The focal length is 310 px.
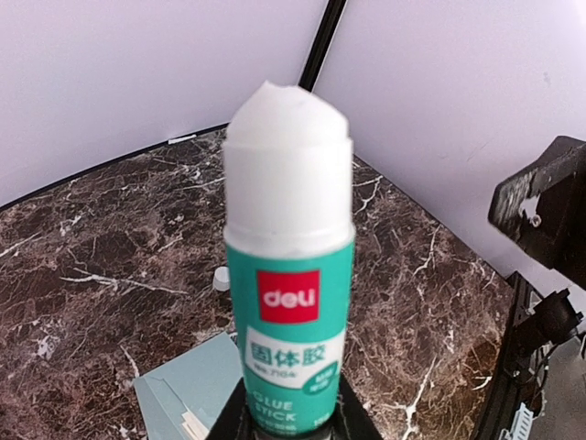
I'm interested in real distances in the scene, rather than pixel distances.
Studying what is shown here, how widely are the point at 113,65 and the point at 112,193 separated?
204 millimetres

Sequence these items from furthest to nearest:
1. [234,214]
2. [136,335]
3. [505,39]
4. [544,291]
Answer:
[544,291] > [505,39] > [136,335] > [234,214]

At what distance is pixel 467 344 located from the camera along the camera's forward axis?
1.412ft

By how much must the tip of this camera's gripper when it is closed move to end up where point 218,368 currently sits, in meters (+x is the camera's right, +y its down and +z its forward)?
(-0.077, 0.108, 0.225)

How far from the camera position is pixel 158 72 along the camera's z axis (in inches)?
18.71

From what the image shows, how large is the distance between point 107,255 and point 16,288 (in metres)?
0.138

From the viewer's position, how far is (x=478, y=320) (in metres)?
0.473

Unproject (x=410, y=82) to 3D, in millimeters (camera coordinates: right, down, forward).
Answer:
(284, -313, 627)

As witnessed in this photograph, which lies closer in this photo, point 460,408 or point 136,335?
point 136,335

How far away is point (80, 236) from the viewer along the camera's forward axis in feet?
1.222

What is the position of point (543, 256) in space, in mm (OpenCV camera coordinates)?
(133, 18, 124)

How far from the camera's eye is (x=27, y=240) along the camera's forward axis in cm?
33.6

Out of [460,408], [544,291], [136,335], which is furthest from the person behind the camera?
[544,291]

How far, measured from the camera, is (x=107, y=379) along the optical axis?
268 millimetres

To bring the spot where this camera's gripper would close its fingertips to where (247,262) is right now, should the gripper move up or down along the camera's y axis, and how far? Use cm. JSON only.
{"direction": "up", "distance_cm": 4.8}

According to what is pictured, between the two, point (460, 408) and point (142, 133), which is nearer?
point (460, 408)

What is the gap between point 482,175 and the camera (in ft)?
1.964

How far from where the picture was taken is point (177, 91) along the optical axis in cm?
53.3

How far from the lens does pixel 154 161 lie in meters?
0.514

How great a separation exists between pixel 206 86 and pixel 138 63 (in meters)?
0.168

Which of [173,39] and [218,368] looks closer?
[218,368]

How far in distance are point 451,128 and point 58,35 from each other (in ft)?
2.442

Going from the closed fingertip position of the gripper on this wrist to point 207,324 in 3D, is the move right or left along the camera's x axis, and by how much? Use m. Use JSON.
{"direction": "left", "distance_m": 0.095}

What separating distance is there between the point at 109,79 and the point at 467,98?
0.681 m

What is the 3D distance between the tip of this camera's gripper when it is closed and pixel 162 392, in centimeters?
26.0

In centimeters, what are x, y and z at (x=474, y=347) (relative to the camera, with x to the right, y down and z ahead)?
(31.5, 21.0, 42.8)

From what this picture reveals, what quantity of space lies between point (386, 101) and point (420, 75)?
0.358ft
